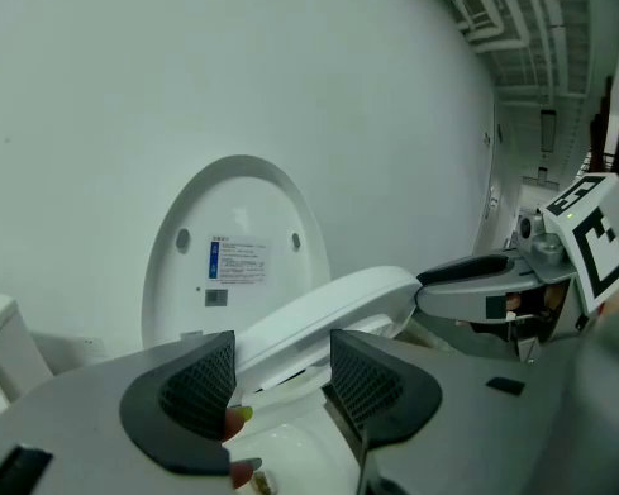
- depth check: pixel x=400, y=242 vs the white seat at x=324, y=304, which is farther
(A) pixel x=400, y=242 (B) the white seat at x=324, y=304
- A
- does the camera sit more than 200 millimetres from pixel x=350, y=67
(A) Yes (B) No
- A
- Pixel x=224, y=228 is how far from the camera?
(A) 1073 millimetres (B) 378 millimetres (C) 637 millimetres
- B
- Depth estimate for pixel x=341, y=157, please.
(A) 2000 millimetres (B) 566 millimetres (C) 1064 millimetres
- B
